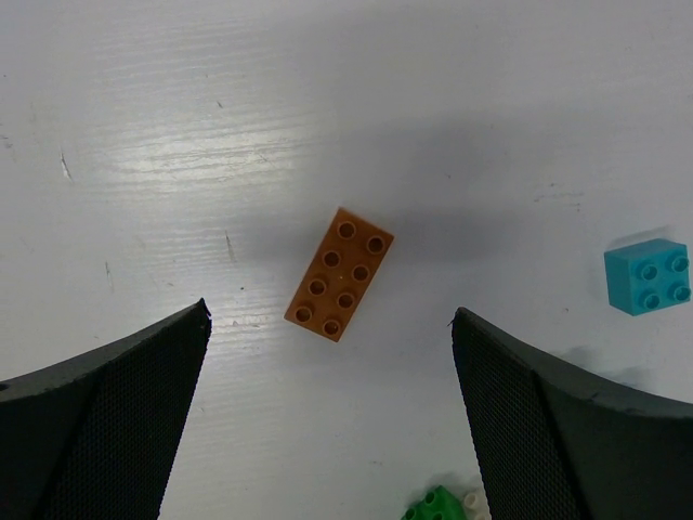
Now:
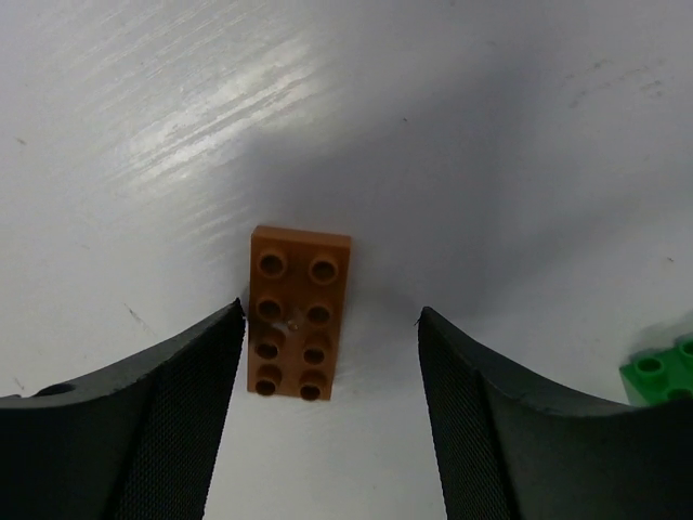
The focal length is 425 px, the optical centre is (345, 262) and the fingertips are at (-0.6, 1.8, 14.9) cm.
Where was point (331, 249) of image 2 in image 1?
[383, 235]
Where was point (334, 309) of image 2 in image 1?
[370, 274]
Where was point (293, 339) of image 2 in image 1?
[335, 285]
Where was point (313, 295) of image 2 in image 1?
[362, 258]
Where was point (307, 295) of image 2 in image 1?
[358, 257]
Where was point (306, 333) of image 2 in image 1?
[347, 283]
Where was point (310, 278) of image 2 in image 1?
[365, 246]
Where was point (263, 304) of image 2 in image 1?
[329, 254]
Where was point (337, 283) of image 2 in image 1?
[379, 257]
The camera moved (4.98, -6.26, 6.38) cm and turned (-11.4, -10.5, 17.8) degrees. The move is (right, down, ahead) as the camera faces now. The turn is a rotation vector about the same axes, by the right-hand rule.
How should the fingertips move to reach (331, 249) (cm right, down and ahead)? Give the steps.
Same point in image 1: (383, 235)
Lens distortion: small
Corrected for the turn = (383, 235) rotated by (11.4, 10.5, -17.8) degrees = (441, 123)
Parallax in y = 123 - 249 = -126 px
Pixels from centre = 123 - 262 = -139 px
Depth = (focal length × move down - pixels from centre × move ahead) / parallax = (425 × (-6.26) - (-139) × 6.38) / (-126) = (-2660.5 - (-886.82)) / (-126) = -1773.68 / (-126) = 14.1 cm
Right of the camera = (x - centre x) × depth / focal length = (331 - 345) × 14.1 / 425 = -0.5 cm
Down from the camera = (y - centre y) × depth / focal length = (249 - 262) × 14.1 / 425 = -0.4 cm
Offset = (right, down, depth) - fingertips = (-0.5, -0.4, 14.1) - (-0.6, 1.8, 14.9) = (0.1, -2.2, -0.8) cm
Between the fingers? no
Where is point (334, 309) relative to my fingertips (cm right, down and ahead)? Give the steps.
Same point in image 1: (370, 274)
Lens distortion: small
Corrected for the turn = (370, 274) rotated by (11.4, 10.5, -17.8) degrees = (439, 168)
Parallax in y = 168 - 309 = -141 px
Pixels from centre = 168 - 262 = -94 px
Depth = (focal length × move down - pixels from centre × move ahead) / parallax = (425 × (-6.26) - (-94) × 6.38) / (-141) = (-2660.5 - (-599.72)) / (-141) = -2060.78 / (-141) = 14.6 cm
Right of the camera = (x - centre x) × depth / focal length = (334 - 345) × 14.6 / 425 = -0.4 cm
Down from the camera = (y - centre y) × depth / focal length = (309 - 262) × 14.6 / 425 = 1.6 cm
Offset = (right, down, depth) - fingertips = (-0.4, 1.6, 14.6) - (-0.6, 1.8, 14.9) = (0.2, -0.2, -0.3) cm
Between the fingers? yes
